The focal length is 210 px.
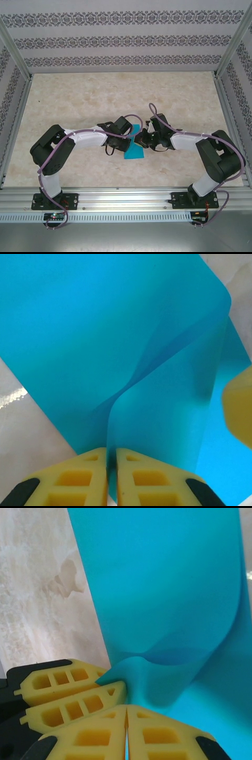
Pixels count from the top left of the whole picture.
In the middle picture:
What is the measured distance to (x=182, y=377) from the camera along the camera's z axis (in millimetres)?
99

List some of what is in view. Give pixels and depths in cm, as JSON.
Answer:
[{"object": "thin teal-blue square paper sheet", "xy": [78, 333], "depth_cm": 8.4}]

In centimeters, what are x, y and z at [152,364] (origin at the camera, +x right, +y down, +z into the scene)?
(1.2, -0.7, 9.5)

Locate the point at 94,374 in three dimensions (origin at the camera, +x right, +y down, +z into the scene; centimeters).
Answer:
(-1.4, -0.2, 8.8)

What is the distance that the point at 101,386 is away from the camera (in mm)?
89

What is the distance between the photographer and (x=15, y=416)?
8.1cm

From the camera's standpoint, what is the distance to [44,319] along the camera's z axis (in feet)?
0.26

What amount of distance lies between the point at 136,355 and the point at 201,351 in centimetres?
3.2

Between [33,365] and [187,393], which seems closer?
[33,365]

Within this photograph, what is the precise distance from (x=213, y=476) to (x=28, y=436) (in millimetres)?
94

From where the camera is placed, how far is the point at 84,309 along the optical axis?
8.4cm

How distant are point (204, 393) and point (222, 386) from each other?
0.43 inches

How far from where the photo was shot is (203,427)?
4.14 inches

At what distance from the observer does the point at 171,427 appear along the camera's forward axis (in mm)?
100

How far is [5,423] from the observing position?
80mm

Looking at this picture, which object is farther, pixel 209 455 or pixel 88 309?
pixel 209 455
